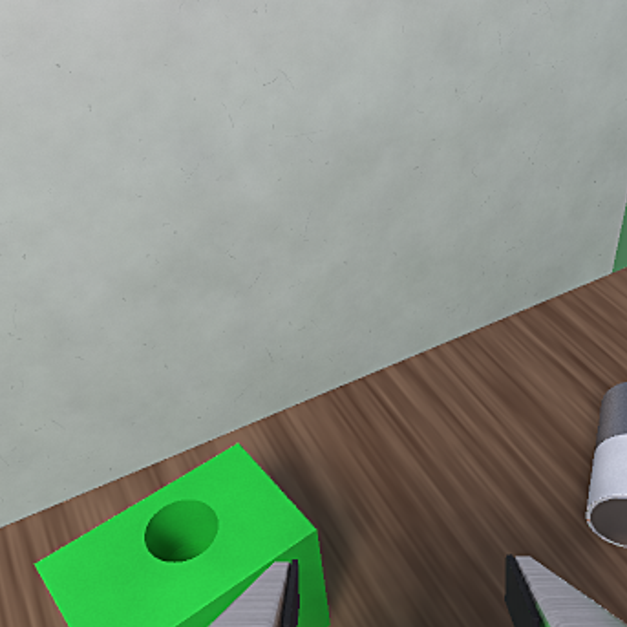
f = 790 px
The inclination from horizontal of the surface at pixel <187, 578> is 0 deg.
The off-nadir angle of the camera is 50 deg.
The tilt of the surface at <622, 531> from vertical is 0 deg.
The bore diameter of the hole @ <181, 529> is 23 mm.
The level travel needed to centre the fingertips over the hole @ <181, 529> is 89 mm.
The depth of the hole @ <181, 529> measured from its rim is 24 mm.
